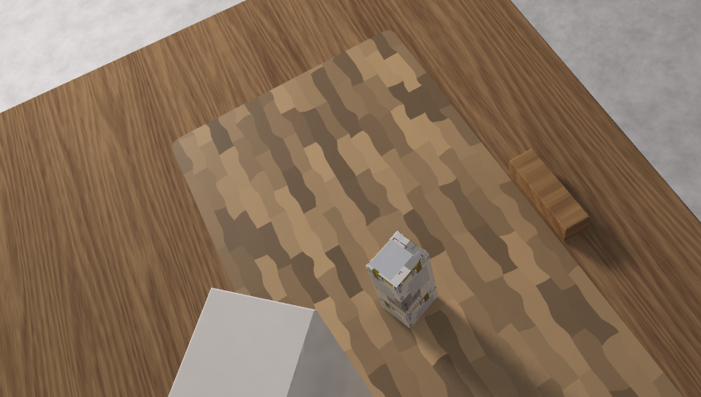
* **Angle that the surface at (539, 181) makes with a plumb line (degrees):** 90 deg
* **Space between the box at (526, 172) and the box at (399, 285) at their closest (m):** 0.108 metres
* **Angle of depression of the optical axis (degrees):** 58 deg
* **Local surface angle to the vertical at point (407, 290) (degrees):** 0 deg
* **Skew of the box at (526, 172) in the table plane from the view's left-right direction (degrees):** 63 deg
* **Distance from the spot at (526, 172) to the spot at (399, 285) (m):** 0.165 metres
